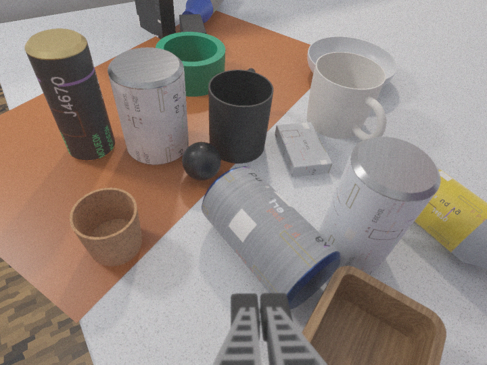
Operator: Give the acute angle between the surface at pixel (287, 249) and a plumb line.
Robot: 68 deg.
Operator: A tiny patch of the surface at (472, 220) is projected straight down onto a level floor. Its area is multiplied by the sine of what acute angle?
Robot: 57 deg.
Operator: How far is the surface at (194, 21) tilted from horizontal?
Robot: 0 deg.
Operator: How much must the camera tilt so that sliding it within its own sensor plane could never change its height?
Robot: 42 deg.
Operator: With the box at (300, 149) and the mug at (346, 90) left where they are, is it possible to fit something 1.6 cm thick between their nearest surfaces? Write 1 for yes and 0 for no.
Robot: 0
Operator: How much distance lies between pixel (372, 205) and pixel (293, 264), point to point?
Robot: 7.3 cm.
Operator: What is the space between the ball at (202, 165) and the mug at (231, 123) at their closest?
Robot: 1.1 cm.
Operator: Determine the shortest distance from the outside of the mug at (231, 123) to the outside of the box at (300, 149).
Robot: 1.7 cm.
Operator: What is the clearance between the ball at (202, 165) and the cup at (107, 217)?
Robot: 7.4 cm.
